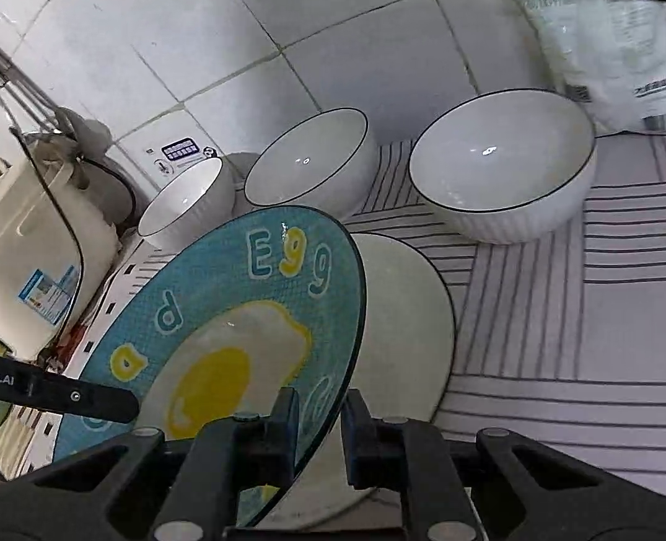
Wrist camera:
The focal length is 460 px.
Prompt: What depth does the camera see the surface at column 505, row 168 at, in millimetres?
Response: Looks like 291 mm.

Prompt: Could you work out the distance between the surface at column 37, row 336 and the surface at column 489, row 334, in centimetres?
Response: Best guess: 53.6 cm.

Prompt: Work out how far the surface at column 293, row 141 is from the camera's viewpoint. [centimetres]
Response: Close to 40.3 cm.

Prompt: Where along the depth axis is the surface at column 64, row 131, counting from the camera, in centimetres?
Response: Roughly 52.8 cm from the viewpoint.

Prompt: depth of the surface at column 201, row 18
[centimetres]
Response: It's 36.7 cm away.

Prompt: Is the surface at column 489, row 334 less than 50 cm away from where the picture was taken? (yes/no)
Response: Yes

